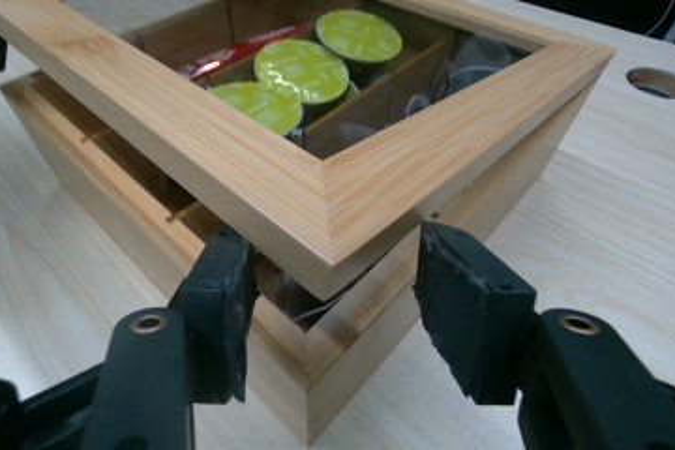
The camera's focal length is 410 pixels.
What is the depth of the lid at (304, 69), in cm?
23.6
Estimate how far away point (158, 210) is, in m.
0.153
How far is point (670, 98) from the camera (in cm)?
34.2
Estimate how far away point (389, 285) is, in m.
0.121
